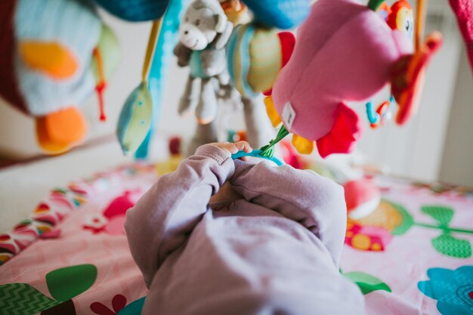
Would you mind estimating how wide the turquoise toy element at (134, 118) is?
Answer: 37 mm
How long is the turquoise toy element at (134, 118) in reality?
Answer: 88 mm
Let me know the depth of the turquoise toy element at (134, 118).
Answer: 551 mm
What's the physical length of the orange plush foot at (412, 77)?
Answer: 92 mm
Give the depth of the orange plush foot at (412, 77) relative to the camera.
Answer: 441 mm
